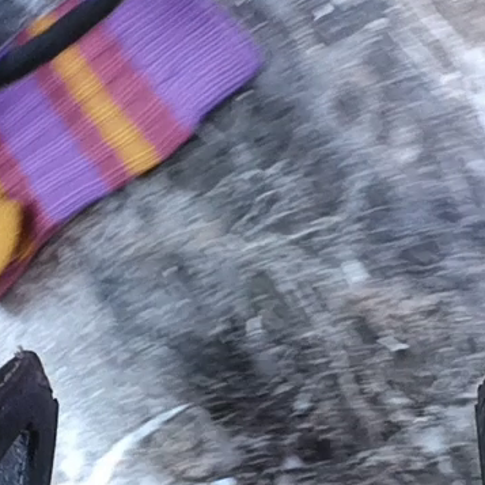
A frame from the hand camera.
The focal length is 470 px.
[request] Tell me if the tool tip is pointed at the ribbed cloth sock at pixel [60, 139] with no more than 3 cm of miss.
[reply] Nope
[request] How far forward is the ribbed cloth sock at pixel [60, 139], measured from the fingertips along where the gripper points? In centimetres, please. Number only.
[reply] 9.4
